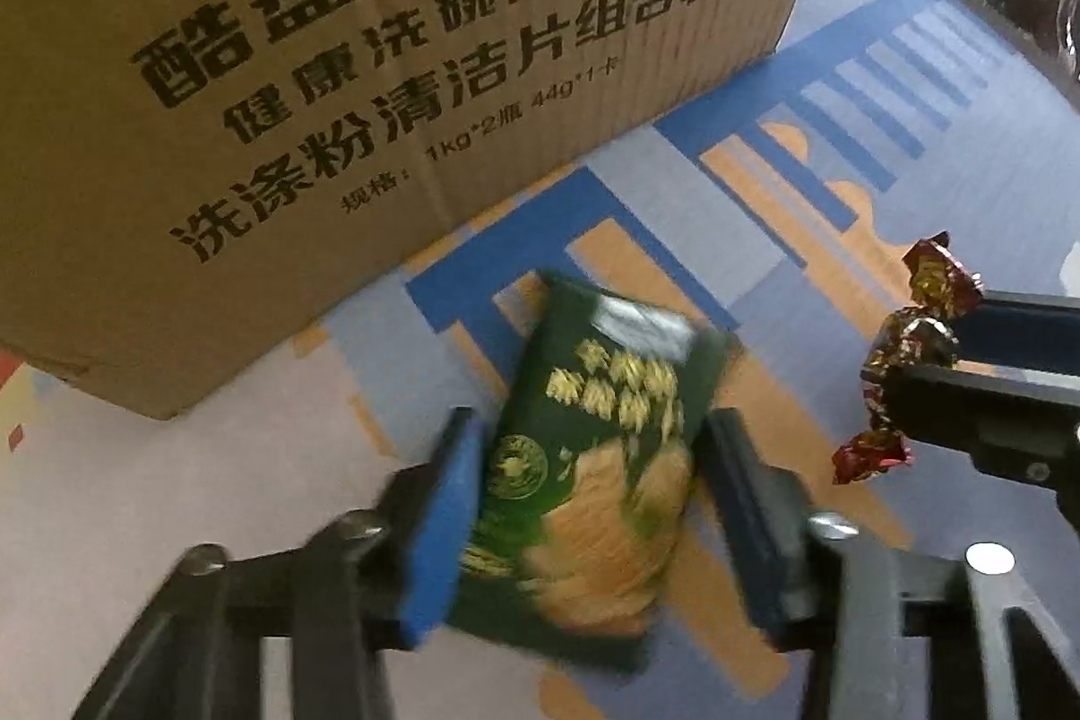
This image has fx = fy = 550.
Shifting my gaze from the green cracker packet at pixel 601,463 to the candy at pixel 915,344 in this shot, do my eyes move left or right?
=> right
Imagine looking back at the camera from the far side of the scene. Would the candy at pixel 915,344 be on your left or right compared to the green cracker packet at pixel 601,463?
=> left
